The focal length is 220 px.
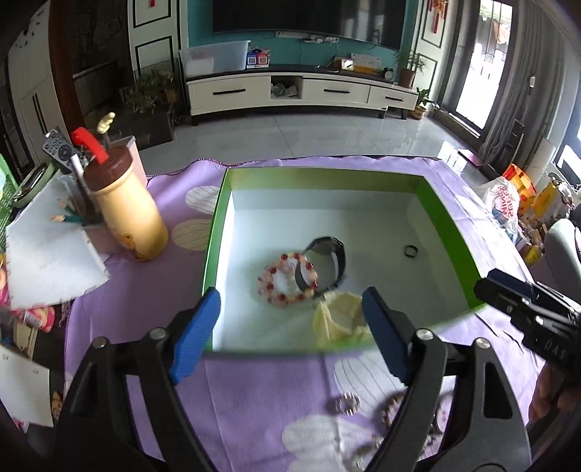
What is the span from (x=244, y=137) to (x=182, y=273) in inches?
51.06

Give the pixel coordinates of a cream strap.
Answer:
(337, 319)

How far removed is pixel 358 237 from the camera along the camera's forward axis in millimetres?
288

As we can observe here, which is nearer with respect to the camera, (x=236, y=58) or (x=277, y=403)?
(x=277, y=403)

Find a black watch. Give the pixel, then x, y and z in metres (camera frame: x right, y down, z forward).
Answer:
[326, 261], at (0.044, 0.038, 0.263)

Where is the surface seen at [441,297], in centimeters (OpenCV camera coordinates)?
(19.4, 8.7, 22.9)

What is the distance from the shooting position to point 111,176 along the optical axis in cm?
15.8

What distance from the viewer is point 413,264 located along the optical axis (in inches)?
10.36

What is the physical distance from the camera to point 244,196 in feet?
0.95

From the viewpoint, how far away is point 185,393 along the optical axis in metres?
0.15

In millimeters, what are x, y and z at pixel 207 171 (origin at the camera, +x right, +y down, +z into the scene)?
(-144, -101, 360)

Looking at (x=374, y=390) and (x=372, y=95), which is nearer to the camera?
(x=374, y=390)

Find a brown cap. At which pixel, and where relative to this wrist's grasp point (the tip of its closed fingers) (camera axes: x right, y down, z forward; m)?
(109, 171), offset (-0.173, -0.091, 0.026)

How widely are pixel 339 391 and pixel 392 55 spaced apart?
245.1 cm

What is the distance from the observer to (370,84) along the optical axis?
1488 millimetres

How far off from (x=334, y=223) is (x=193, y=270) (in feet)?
0.63

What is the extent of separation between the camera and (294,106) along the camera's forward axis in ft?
5.28

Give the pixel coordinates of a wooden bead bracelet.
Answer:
[395,410]

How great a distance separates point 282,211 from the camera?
310mm

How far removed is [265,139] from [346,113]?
0.90 metres

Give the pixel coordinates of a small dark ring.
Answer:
[410, 250]

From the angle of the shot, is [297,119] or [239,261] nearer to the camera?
[239,261]

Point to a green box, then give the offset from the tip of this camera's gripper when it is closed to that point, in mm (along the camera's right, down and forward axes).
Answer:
[214, 232], offset (-70, -32, 67)
